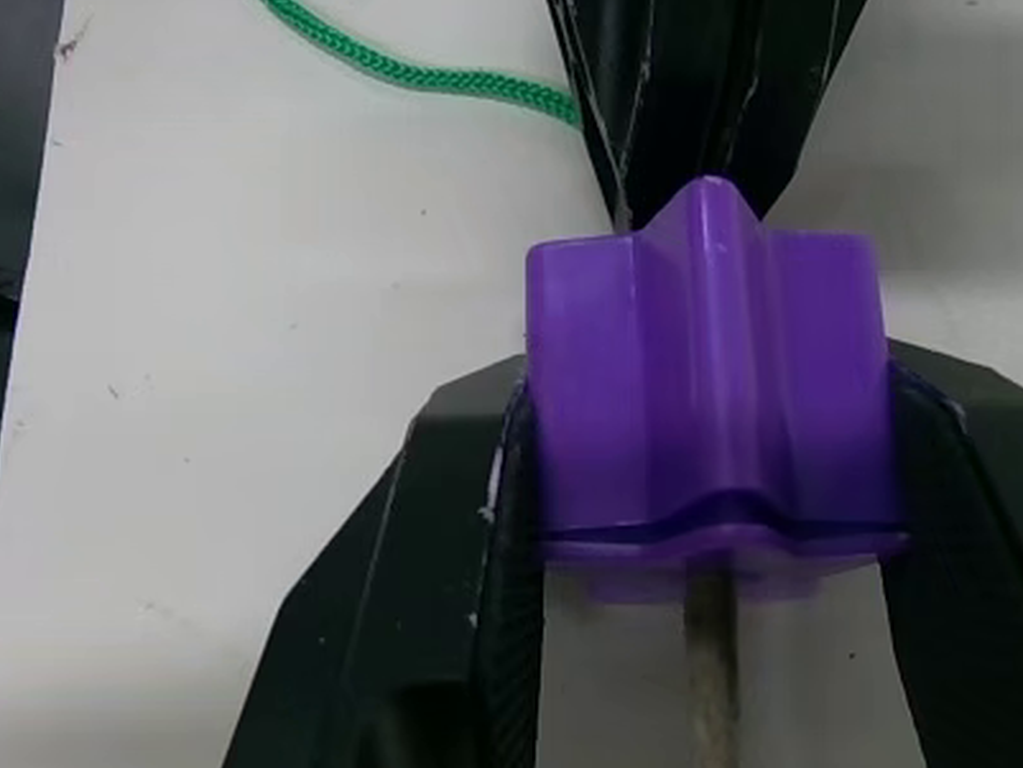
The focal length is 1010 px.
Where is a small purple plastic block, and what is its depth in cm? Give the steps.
Location: (715, 376)
Opposite edges: (693, 183), (723, 561)
Size in pixels = sqrt((723 - 693)^2 + (561 - 183)^2) = 379 px
Real size ≈ 3.0 cm
Distance = focal length * real size / size in pixels = 1010 * 3.0 / 379 = 8.0 cm
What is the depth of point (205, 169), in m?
0.120
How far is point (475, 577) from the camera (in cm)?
6.4
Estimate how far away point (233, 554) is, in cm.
10.4
